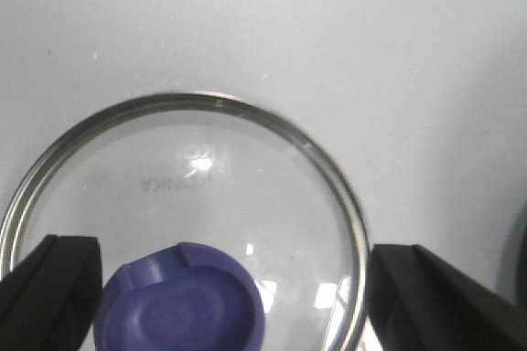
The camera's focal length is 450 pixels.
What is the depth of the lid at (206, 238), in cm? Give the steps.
True size ≈ 16.9 cm
Opposite edges: (49, 147), (360, 328)
Size in pixels = sqrt((360 - 49)^2 + (328 - 147)^2) = 360 px
Distance from the camera = focal length * true size / size in pixels = 450 * 16.9 / 360 = 21.1 cm
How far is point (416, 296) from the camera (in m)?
0.088
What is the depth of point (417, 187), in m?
0.217
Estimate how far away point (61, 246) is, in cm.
9.7
